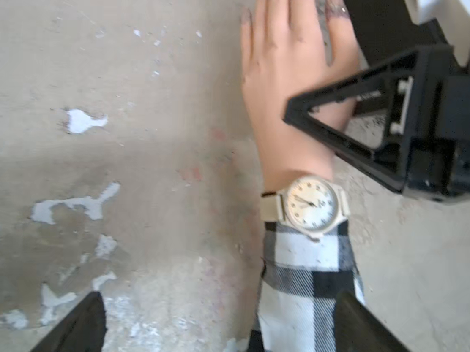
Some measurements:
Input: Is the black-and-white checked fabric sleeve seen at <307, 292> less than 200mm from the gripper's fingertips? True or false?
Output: True.
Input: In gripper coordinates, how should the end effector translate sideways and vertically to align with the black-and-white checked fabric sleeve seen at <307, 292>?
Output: 50mm to the right and 58mm down.
